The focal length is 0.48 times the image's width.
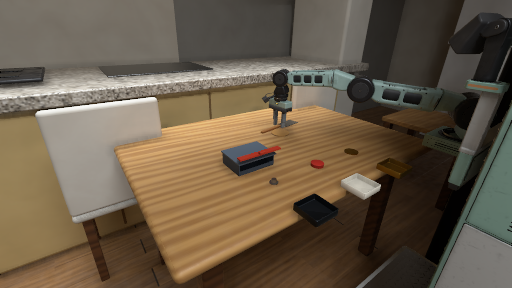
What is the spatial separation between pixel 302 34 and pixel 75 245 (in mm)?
2621

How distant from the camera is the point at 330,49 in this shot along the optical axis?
2426 millimetres

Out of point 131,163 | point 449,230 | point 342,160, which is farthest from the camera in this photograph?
point 449,230

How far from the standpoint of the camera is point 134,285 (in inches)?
52.60

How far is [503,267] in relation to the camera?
618mm

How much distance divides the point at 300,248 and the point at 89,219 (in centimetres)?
116.6

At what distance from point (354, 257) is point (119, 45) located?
7.392ft

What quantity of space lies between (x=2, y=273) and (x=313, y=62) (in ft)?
8.843

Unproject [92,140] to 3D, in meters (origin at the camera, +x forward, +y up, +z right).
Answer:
(1.055, 0.015, -0.679)

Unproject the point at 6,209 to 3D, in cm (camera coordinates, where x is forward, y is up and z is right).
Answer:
(127.2, -32.8, -125.0)

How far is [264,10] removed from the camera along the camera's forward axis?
2608 millimetres

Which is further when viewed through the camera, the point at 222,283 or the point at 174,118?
the point at 174,118

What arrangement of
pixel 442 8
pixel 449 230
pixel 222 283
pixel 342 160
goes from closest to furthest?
1. pixel 222 283
2. pixel 342 160
3. pixel 449 230
4. pixel 442 8

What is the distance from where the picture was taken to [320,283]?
137.3 cm

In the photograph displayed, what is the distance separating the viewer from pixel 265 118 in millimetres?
1506

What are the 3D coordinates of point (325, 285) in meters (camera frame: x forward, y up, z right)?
(1.363, -0.759, 0.373)

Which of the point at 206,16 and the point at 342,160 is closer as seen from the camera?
the point at 342,160

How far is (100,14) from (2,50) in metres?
0.639

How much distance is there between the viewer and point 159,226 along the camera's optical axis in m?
0.677

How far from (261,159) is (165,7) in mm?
1751

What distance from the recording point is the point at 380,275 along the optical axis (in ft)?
4.079

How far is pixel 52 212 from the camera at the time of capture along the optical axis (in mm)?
1398

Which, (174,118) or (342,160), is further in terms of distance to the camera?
(174,118)
